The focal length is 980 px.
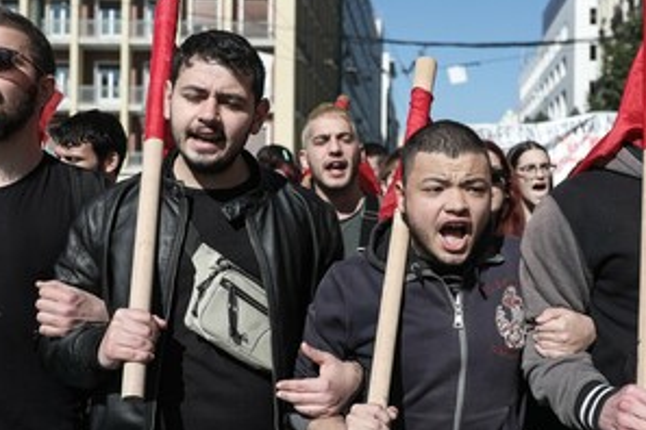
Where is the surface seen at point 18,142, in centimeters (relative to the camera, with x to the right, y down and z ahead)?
(-88, -21, 301)

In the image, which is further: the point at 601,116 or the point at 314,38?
the point at 314,38

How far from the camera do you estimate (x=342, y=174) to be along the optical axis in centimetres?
502

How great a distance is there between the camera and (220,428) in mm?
2757

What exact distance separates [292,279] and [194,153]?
1.46ft

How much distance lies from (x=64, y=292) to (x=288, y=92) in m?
39.2

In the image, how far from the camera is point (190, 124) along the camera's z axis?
9.01 ft

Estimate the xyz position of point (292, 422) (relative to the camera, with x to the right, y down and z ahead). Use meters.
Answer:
(-0.08, 0.56, 2.68)

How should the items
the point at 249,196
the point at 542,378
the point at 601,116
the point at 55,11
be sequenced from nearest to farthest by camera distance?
the point at 542,378, the point at 249,196, the point at 601,116, the point at 55,11

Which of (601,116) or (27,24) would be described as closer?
(27,24)

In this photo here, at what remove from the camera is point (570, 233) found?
2.47 metres

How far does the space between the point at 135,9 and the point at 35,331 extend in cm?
4279

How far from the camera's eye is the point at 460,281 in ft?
8.56

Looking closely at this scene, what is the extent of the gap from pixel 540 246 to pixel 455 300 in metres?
0.27

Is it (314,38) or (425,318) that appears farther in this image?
(314,38)

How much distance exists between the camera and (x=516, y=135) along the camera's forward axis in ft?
38.9

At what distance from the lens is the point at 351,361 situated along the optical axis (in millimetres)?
2598

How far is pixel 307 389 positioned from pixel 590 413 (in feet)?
2.30

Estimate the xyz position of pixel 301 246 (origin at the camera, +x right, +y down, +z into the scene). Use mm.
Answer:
(-60, 92, 2882)

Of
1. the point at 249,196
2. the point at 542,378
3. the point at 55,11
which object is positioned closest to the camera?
the point at 542,378

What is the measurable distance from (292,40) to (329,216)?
131 ft

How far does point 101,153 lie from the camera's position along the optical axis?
5.09 m

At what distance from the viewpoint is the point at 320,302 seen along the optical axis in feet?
8.75
